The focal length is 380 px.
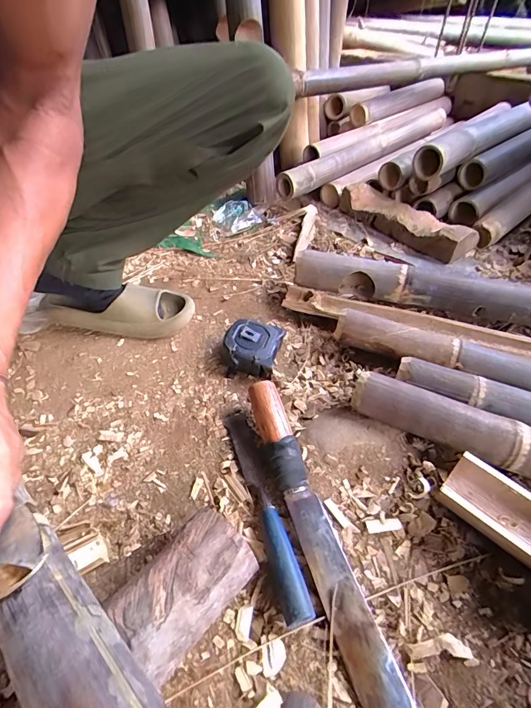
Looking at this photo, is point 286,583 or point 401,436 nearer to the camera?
point 286,583

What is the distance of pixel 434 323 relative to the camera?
57.7 centimetres

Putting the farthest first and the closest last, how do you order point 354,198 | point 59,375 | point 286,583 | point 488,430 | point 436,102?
point 436,102
point 354,198
point 59,375
point 488,430
point 286,583

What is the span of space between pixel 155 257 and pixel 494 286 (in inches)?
23.98

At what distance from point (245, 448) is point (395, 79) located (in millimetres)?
1014

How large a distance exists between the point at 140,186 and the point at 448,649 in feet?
1.828

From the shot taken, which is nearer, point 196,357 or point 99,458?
point 99,458

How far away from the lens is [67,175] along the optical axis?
11.92 inches

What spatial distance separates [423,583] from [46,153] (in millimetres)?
490

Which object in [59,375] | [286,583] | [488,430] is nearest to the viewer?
[286,583]

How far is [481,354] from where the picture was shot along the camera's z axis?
50.3cm

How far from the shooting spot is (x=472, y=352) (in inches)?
19.98

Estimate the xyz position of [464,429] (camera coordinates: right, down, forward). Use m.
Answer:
(0.221, 0.084, 0.419)

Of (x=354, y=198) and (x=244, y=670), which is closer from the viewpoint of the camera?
(x=244, y=670)

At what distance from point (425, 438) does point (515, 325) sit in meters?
0.289

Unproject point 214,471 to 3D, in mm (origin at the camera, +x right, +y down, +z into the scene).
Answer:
(-59, 134, 430)

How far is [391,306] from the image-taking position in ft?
2.018

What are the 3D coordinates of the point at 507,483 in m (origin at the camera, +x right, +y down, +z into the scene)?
(0.253, 0.135, 0.394)

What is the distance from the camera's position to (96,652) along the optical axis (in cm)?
23.2

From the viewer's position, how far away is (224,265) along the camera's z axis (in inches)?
29.17

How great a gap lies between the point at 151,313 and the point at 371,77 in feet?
2.761

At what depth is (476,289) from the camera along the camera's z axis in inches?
22.88

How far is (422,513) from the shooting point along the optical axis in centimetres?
40.0
